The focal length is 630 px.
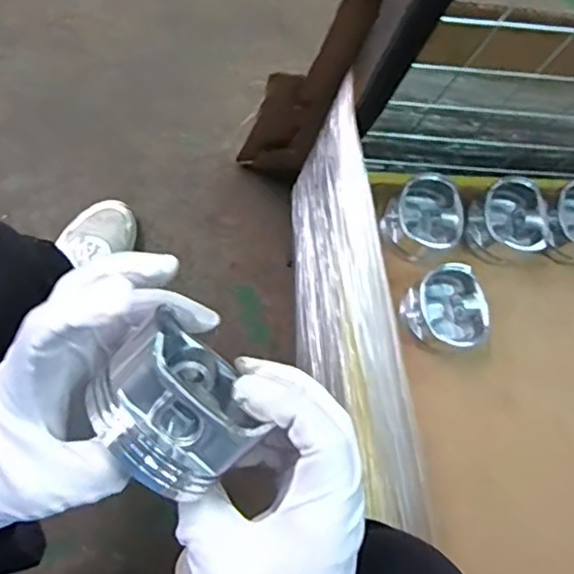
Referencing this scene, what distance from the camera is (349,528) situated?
0.286 meters

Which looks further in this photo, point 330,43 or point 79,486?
point 330,43

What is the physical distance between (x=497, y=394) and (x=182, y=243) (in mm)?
462

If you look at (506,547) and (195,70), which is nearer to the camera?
(506,547)

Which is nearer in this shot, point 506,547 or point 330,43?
point 330,43

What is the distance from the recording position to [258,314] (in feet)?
2.874

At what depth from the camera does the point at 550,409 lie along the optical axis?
634 millimetres

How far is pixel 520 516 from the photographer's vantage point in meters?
0.611

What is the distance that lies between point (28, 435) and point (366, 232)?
1.084 feet

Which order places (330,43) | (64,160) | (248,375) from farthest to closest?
(64,160), (330,43), (248,375)

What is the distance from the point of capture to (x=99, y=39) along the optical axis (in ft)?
3.123

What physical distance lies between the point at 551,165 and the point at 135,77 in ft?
1.947

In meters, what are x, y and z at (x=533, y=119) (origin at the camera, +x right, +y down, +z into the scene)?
(0.229, -0.158, 0.604)

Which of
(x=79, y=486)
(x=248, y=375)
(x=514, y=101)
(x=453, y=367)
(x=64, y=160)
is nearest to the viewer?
(x=79, y=486)

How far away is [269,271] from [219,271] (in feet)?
0.232

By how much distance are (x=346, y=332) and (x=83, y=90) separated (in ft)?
1.946

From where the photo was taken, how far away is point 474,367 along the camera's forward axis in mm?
640

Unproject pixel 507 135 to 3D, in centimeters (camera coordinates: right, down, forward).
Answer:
(21.8, -15.1, 63.9)

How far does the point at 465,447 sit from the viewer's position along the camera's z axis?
624 millimetres

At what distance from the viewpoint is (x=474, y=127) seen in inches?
24.50

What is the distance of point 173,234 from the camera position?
2.893ft

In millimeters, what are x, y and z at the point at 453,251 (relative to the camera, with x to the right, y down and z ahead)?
(170, -37, 663)

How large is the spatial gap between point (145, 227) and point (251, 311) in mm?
194
